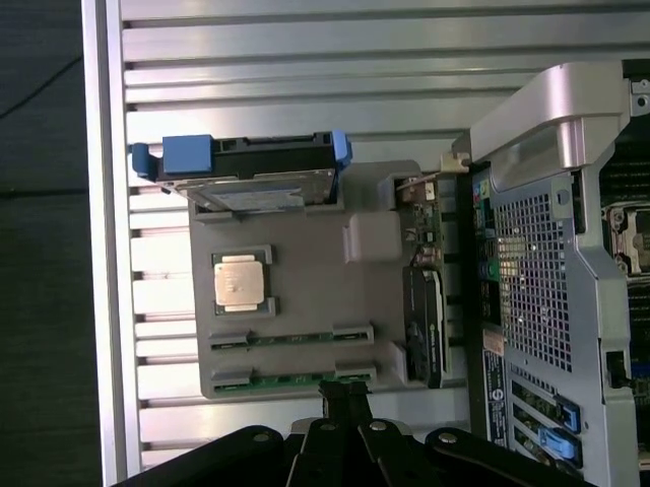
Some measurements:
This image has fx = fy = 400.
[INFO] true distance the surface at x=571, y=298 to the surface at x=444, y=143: 8 in
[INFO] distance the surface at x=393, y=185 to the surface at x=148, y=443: 13 in
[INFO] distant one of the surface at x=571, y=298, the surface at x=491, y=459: the surface at x=571, y=298
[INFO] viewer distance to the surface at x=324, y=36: 15 in
